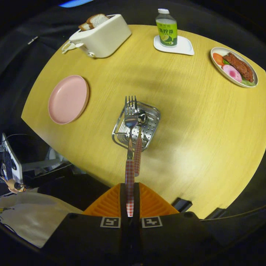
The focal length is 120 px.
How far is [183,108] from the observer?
30.5 centimetres

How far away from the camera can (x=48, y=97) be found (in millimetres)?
446

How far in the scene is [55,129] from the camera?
1.384 feet

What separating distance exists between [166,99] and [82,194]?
1.300 feet

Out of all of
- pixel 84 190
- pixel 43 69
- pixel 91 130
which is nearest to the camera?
pixel 84 190

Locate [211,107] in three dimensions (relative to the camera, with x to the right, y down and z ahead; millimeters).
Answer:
(219, -86, 283)

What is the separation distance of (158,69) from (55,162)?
1706 millimetres

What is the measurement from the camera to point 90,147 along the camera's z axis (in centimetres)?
37.4

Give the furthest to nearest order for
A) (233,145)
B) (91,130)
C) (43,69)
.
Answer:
1. (43,69)
2. (91,130)
3. (233,145)

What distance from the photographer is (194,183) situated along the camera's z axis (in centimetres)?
28.3

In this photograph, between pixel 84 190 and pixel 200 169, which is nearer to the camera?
pixel 200 169

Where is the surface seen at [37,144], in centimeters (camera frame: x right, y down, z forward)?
(-123.7, 15.1, 121.6)

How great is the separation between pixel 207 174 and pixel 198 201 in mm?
107

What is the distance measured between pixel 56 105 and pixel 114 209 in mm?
487

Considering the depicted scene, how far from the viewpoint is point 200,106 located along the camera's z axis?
29.1 cm

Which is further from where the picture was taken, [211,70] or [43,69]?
[43,69]

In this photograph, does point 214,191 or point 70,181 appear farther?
point 70,181

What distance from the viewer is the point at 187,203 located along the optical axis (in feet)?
0.90

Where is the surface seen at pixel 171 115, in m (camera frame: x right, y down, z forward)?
(0.105, -0.056, 0.313)

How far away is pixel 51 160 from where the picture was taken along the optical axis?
132.4 cm

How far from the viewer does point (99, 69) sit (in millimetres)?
378

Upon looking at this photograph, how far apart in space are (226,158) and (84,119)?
18.42 inches

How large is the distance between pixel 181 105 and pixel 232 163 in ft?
0.83
